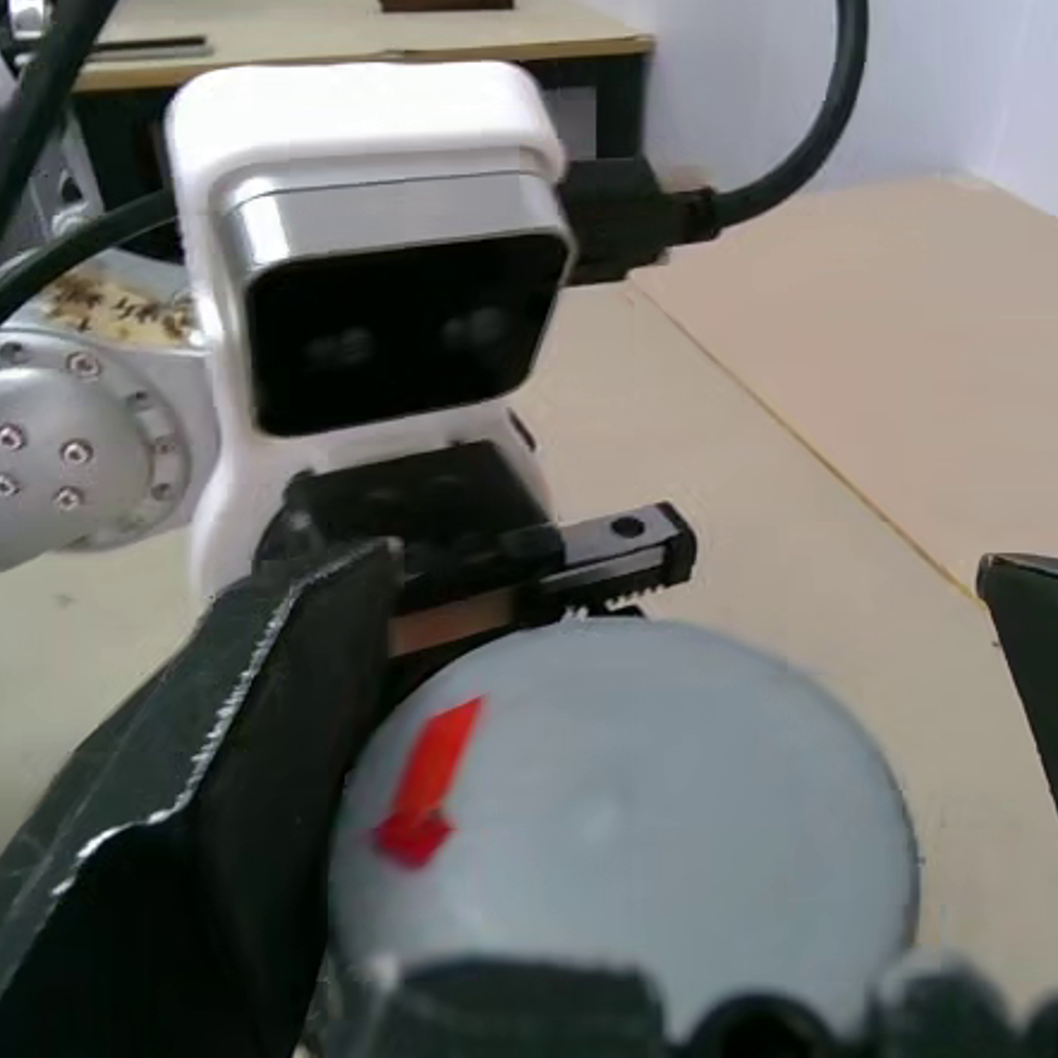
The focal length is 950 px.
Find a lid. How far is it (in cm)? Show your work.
Location: (635, 831)
Edge pixels: (360, 763), (915, 883)
Size in pixels = √((915 - 360)² + (883 - 763)²) = 568 px
Actual size ≈ 4.8 cm
Distance = focal length · actual size / size in pixels = 950 · 4.8 / 568 = 8.0 cm
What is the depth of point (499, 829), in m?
0.08
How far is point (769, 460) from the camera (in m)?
0.47
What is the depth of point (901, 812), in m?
0.09
